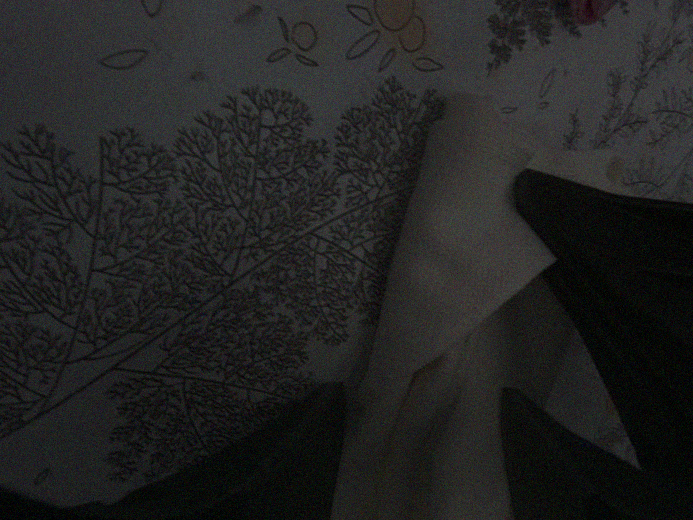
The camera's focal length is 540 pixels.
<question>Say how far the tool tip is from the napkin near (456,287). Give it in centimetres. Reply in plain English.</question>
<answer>The distance separating the napkin near (456,287) from the fingertips is 3.3 cm.</answer>
